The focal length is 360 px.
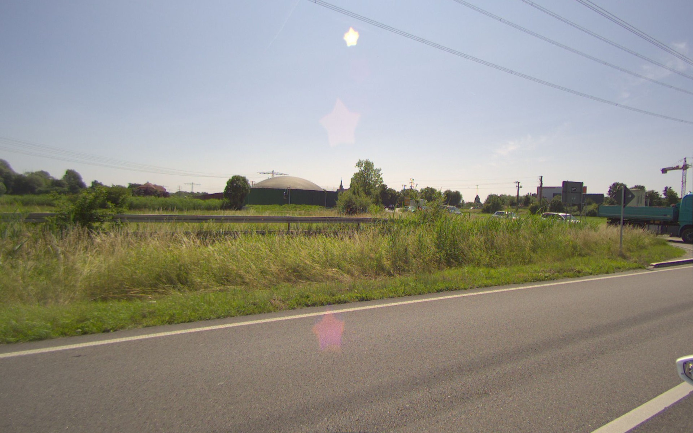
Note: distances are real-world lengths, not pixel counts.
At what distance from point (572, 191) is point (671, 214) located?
6.44 metres

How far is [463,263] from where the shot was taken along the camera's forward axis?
10.7 metres

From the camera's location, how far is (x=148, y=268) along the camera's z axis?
22.2 feet

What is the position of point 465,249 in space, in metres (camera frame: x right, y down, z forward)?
(3.81, 0.97, 11.59)

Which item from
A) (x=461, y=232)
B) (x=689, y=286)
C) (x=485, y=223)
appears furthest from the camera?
(x=485, y=223)

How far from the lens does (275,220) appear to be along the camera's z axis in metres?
17.4

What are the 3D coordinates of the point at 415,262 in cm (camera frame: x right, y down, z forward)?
(195, 121, 1040)

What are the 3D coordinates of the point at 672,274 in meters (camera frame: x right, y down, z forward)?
(9.14, 1.50, 10.04)

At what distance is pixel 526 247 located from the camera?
42.2 feet

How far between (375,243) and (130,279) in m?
6.00

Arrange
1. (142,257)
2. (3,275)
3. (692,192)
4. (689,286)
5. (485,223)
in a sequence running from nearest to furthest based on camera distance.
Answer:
(3,275) < (142,257) < (689,286) < (485,223) < (692,192)

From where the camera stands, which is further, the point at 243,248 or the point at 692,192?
the point at 692,192

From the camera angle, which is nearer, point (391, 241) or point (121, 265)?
point (121, 265)

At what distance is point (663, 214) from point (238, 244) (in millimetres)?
30432

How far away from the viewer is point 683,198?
24.8m

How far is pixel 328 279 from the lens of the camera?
8.38 meters

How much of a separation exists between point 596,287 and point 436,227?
4874 millimetres

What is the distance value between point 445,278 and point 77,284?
7.18 meters

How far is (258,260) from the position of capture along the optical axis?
327 inches

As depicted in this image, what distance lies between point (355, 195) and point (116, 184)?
48829 millimetres

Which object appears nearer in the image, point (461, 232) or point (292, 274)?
point (292, 274)

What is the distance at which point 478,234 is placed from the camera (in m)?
12.1

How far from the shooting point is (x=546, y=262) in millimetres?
11349
